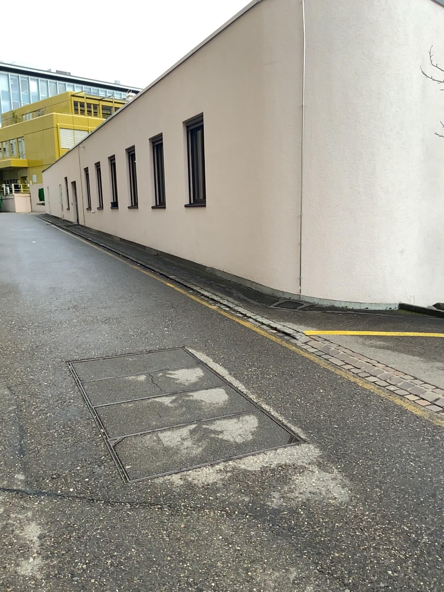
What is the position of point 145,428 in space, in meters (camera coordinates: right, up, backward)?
(-0.52, -0.95, -3.38)

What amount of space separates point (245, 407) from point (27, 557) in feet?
6.32

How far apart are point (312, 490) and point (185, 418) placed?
115 cm

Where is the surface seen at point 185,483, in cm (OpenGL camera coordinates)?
(-20, -107, -272)

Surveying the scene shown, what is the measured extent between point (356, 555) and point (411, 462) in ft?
3.06

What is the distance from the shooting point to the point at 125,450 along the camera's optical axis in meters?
3.06

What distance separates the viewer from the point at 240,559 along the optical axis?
2.15 metres

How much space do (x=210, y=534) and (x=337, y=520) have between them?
0.63 m

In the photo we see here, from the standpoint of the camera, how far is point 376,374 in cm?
443

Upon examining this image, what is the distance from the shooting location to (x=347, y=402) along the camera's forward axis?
3.82 meters

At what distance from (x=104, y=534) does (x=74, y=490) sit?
422 millimetres

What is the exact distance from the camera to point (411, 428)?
3379 mm

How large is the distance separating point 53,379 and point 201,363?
1.35 metres

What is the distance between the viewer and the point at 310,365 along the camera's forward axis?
4703 millimetres

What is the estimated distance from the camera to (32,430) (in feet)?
10.8

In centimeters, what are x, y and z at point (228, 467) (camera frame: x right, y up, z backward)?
(5, -104, -290)

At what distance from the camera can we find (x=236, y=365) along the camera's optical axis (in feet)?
15.4

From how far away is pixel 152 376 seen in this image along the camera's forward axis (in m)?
4.32
